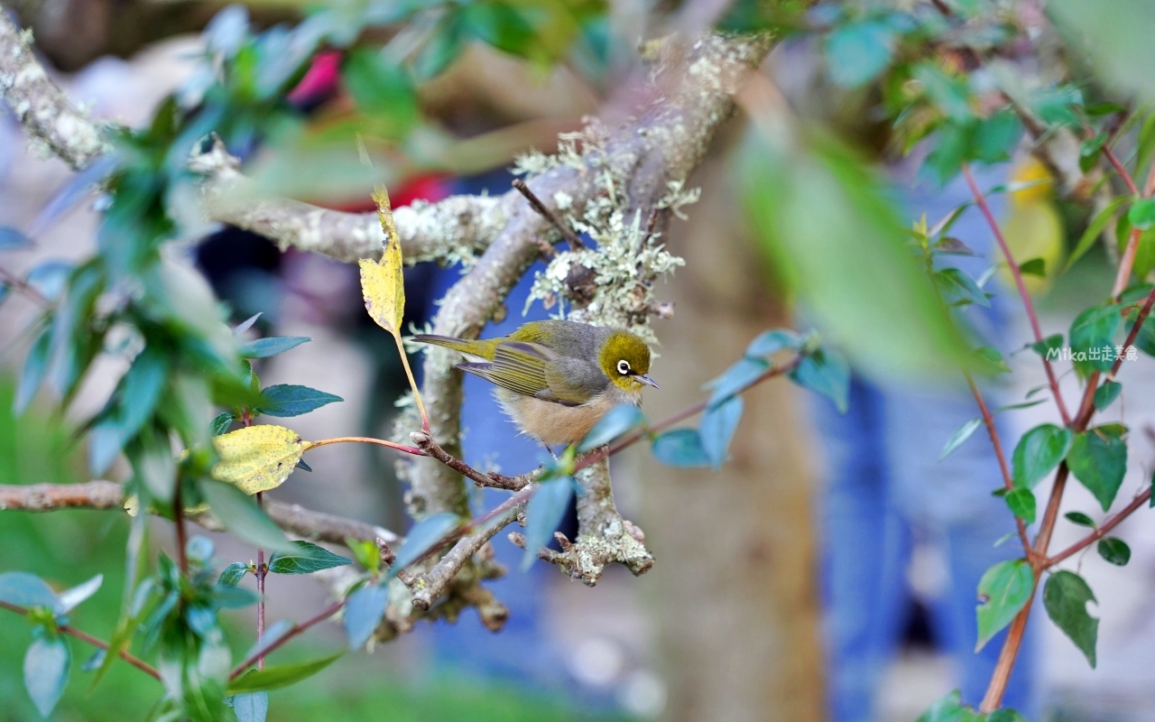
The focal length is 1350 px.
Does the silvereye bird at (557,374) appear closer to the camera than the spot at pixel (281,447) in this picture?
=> nope
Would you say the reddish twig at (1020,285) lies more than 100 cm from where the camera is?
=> nope
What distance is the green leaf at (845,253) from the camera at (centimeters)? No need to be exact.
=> 30 cm
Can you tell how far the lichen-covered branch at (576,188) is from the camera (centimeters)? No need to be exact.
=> 56 cm
